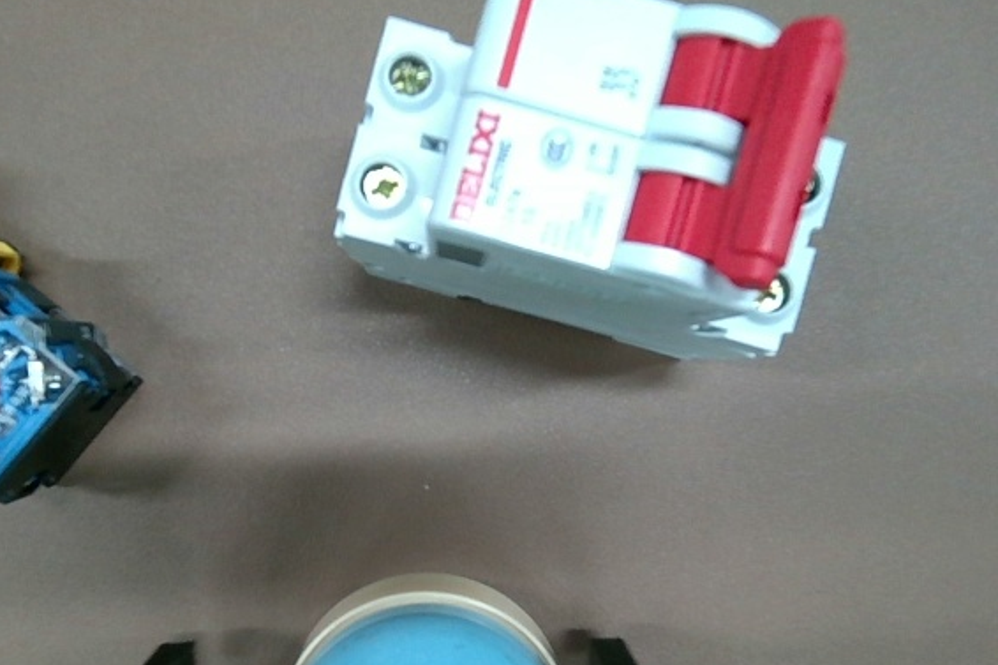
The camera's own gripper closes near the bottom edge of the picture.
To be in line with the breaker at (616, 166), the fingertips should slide 3 cm to the right.
